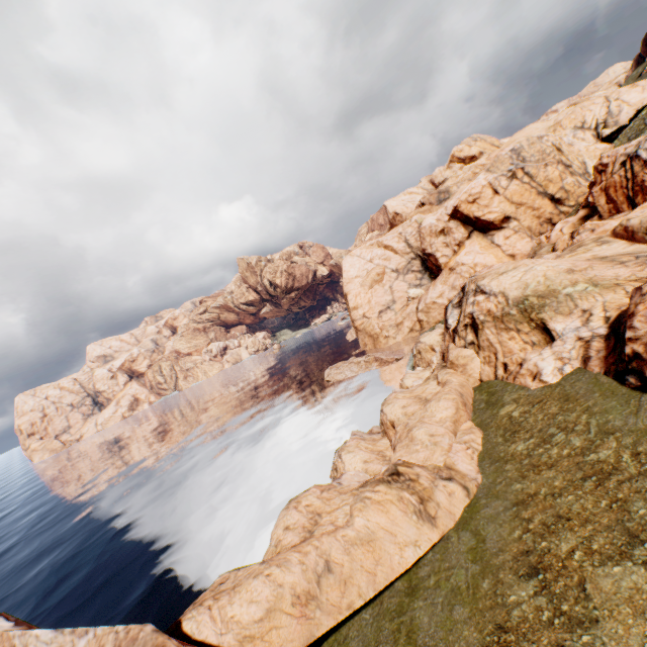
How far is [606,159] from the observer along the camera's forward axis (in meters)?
40.4

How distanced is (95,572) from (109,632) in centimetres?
2296

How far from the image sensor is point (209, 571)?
2103 cm

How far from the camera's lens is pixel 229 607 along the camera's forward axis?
11.2m

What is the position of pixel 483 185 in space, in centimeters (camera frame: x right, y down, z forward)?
(2755, -2373, 5562)

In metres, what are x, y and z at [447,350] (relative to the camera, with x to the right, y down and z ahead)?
(10.96, 2.37, 28.64)

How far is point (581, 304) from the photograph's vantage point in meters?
18.9

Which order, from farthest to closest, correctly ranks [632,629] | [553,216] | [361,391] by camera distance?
1. [553,216]
2. [361,391]
3. [632,629]

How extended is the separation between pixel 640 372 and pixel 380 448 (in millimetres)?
15823

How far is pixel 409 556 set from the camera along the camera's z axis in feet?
43.4

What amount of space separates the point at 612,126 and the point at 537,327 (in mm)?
66346

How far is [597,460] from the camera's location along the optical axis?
1254cm

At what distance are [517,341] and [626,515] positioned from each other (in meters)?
13.1

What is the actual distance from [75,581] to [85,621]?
748 centimetres

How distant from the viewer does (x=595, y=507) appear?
11.1m

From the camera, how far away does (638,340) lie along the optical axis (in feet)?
44.7

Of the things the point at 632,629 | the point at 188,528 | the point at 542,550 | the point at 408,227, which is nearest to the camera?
the point at 632,629

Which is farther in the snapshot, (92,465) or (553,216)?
(92,465)

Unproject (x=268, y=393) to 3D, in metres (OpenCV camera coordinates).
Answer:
(-10.87, 13.87, 63.84)

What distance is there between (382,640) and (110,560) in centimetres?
2774

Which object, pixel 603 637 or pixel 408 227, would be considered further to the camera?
pixel 408 227

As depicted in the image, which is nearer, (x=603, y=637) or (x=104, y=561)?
(x=603, y=637)

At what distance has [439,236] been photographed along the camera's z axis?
196 feet
